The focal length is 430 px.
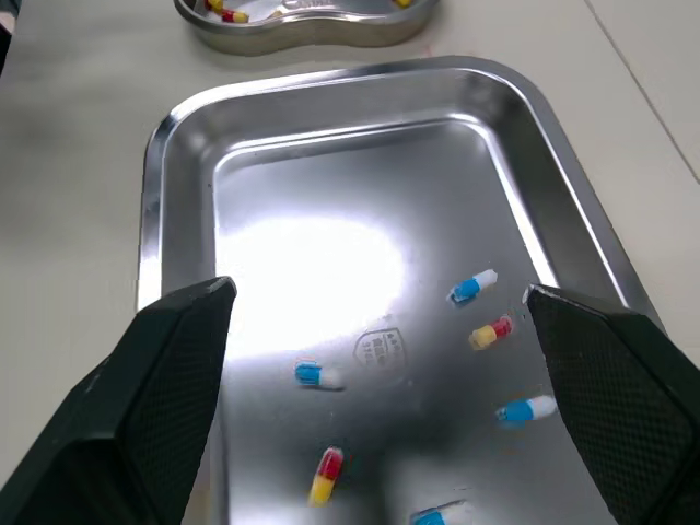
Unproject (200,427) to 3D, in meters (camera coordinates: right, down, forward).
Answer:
(-0.028, 0.030, 0.078)

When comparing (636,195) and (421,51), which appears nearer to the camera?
(636,195)

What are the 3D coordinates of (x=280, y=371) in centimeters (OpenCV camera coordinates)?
(-3.1, 4.7, 18.8)

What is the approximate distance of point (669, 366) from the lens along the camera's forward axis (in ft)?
0.207

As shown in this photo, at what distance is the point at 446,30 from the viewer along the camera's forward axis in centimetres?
28.7

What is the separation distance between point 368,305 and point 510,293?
6.9 cm

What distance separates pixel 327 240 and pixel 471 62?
131 millimetres

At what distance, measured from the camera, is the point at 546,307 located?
0.093 metres

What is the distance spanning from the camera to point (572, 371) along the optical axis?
0.271ft

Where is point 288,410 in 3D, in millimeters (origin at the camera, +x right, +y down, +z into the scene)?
(-27, 62, 181)

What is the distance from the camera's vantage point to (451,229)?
0.221 metres

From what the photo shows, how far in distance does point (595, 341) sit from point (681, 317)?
17.2cm

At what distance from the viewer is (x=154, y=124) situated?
25.0cm

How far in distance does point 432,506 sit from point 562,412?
0.103 m

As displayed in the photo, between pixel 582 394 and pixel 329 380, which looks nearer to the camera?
pixel 582 394

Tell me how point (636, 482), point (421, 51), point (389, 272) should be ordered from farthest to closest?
point (421, 51) > point (389, 272) > point (636, 482)

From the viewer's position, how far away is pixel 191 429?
74 millimetres

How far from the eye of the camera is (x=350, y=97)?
9.53 inches

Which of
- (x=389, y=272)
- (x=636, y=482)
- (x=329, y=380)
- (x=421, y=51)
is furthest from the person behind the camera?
(x=421, y=51)

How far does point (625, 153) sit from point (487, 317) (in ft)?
0.463

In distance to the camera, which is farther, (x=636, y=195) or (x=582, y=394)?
(x=636, y=195)

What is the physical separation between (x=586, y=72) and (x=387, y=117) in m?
0.143

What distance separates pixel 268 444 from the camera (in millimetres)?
175
